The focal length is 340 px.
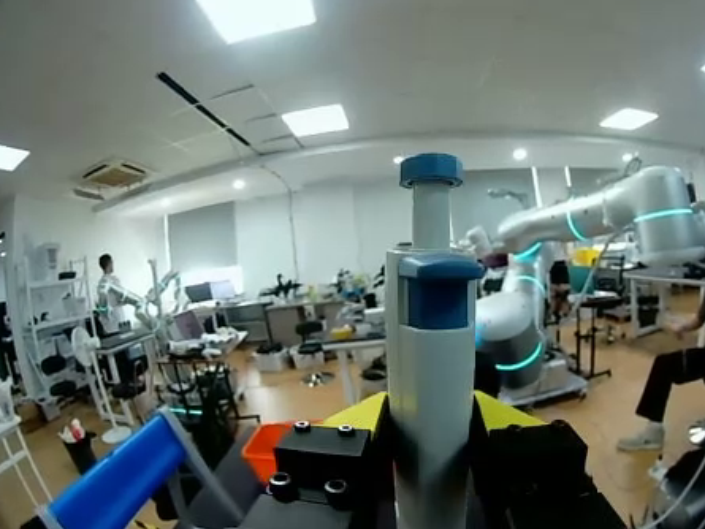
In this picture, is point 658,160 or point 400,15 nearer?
point 400,15

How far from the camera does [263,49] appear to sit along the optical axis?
1856 mm

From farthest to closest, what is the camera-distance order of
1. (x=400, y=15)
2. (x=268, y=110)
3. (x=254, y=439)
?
(x=268, y=110) → (x=400, y=15) → (x=254, y=439)

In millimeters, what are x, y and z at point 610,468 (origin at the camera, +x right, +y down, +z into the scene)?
(1241, 1068, 1096)

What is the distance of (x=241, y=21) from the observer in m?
1.46

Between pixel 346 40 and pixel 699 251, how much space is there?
2.22 m

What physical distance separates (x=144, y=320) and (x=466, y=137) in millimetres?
3973

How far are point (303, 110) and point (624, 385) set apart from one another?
11.976ft

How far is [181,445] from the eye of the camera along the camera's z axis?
393 millimetres

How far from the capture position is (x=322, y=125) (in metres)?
3.25

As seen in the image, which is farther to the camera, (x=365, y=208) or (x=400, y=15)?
(x=365, y=208)

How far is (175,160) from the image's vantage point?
3513mm

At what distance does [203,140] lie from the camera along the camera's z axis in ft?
10.27

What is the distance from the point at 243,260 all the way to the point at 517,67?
4.68 meters

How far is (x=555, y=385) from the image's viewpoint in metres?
1.99

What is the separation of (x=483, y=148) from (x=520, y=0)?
2.84 metres

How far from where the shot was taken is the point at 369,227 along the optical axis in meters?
5.21

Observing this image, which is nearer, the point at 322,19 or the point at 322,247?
the point at 322,19

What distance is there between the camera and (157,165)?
3487 millimetres

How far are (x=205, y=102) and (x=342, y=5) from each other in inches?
56.76

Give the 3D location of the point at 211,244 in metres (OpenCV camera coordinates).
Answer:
(-2.478, -0.341, 5.502)

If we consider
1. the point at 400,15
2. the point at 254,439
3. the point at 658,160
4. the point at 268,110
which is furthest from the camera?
the point at 658,160

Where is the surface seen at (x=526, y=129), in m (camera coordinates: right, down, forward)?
(2.127, -1.763, 3.607)
